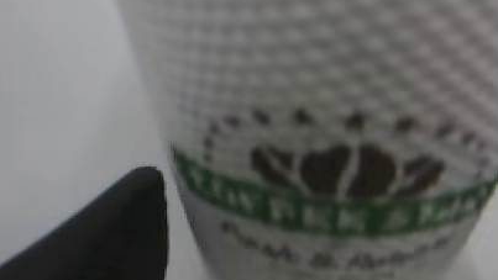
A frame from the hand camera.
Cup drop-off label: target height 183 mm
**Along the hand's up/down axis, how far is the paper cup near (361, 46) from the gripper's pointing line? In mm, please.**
50 millimeters up in the tool frame.

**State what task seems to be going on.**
Reaching for or handling a cup

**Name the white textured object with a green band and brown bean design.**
A coffee cup

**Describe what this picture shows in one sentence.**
A blurry close-up shows a white textured cup with a green band and brown coffee bean design, with a black gripper finger at the lower left against a pale background.

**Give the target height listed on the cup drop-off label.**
183 mm

